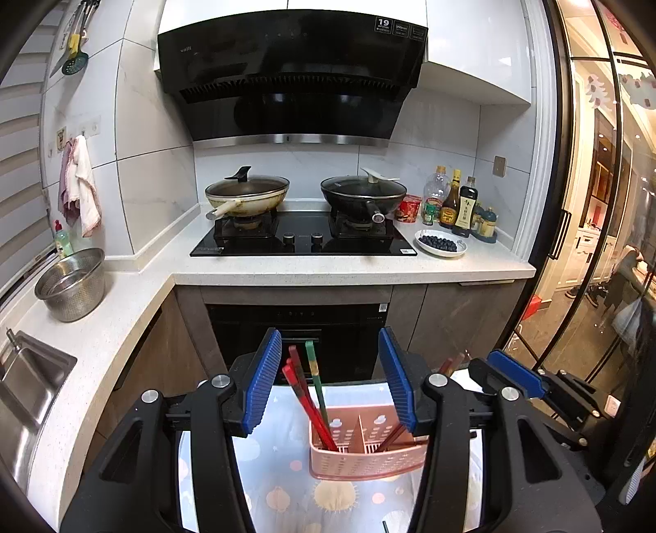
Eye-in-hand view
Input: How much further from the lens than the green chopstick located at <316, 383> is pixel <391, 86>?
A: 101.2 cm B: 70.2 cm C: 48.7 cm
Output: C
Input: The patterned cloth located at <279, 472> further away than pixel <442, 113>?
A: Yes B: No
Output: B
Input: What's the camera depth reading for pixel <248, 382>?
A: 8.1 cm B: 16.4 cm
Output: A
